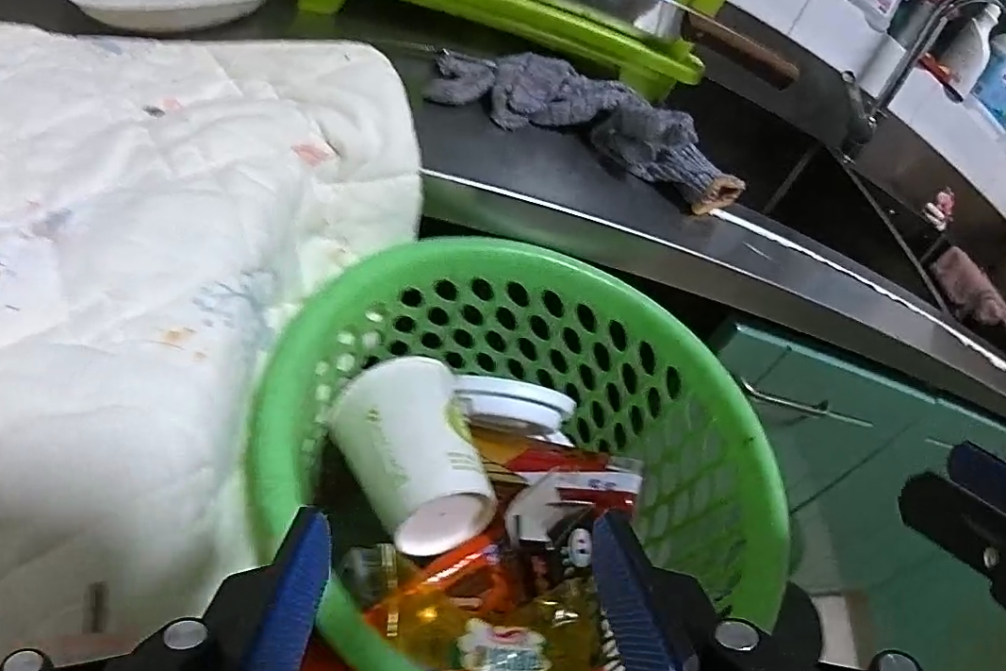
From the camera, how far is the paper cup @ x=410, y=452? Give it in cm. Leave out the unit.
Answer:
27.0
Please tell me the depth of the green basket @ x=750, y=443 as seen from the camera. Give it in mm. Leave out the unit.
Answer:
302
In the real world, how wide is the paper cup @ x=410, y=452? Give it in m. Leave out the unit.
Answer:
0.059
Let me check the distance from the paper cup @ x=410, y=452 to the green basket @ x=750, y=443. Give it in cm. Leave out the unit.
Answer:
19.1
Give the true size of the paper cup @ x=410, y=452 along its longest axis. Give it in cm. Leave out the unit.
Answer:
10.1
